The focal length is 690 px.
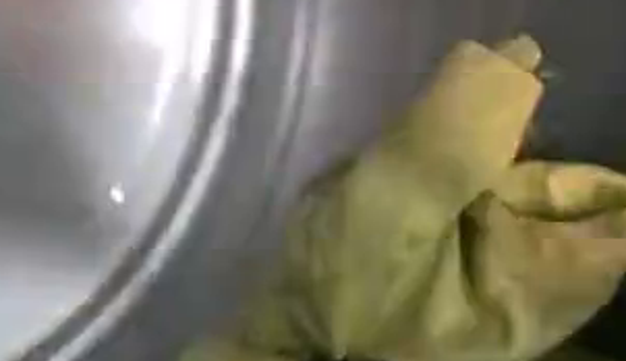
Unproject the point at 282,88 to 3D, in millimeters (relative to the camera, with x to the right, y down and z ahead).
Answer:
(-23, -68, 505)

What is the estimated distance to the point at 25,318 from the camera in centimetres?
51.4

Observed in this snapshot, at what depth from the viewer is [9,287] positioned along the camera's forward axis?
1.675 ft

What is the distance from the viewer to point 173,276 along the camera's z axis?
519mm

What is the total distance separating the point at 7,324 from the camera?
1.674 ft

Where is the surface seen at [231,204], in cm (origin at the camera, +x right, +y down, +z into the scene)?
(-6.2, 1.8, 52.1)

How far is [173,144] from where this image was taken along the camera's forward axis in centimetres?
53.3

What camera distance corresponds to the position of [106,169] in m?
0.52

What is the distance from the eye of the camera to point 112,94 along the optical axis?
0.52 m

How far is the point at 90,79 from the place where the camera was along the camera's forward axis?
1.670ft

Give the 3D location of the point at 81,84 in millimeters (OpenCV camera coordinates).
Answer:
(-174, -72, 508)

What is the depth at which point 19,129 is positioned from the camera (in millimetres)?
499
